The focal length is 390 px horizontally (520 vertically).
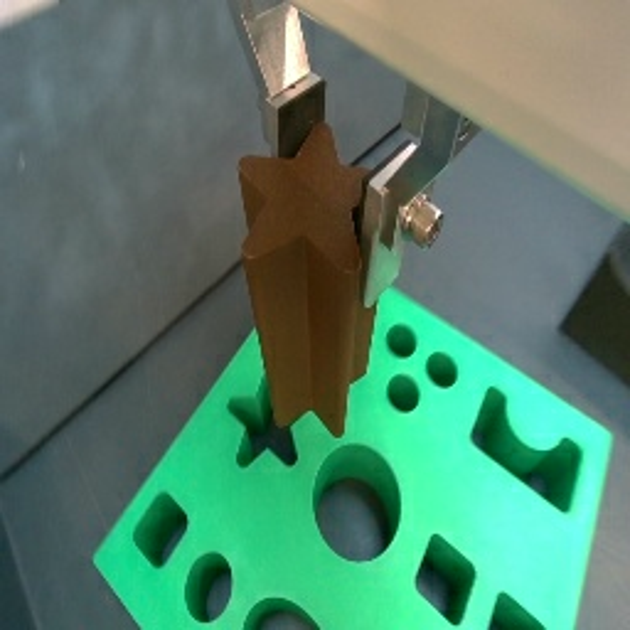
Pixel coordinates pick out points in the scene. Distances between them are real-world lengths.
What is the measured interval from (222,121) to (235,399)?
20.8 cm

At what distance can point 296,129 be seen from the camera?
0.463 feet

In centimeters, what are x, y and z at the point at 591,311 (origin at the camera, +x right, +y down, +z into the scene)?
(23.3, -0.4, 31.3)

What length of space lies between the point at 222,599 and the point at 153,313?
188 mm

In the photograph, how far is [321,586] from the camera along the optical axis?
0.699ft

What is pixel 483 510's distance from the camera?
22.8cm

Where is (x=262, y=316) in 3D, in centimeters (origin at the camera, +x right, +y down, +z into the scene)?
(-1.5, 0.0, 13.0)

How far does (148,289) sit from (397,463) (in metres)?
0.237

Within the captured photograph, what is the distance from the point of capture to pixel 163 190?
1.117 ft

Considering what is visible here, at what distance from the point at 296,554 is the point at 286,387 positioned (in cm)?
9.9

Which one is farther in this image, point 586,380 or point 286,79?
point 586,380

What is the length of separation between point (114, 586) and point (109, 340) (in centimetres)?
16.0

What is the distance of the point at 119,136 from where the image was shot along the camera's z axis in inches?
12.48

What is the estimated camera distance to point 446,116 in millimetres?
98

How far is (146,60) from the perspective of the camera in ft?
1.062

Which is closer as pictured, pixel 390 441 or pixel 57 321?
pixel 390 441

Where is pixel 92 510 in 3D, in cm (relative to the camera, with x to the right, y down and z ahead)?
(-16.0, 10.7, 28.3)

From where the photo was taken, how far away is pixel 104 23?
0.305 meters

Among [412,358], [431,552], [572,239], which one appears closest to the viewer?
[431,552]

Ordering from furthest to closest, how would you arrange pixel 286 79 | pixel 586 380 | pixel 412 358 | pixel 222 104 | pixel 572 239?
pixel 572 239 > pixel 222 104 > pixel 586 380 > pixel 412 358 > pixel 286 79

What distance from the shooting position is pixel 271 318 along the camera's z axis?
0.132 metres

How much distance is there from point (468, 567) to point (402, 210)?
183mm

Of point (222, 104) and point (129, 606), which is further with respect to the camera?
point (222, 104)
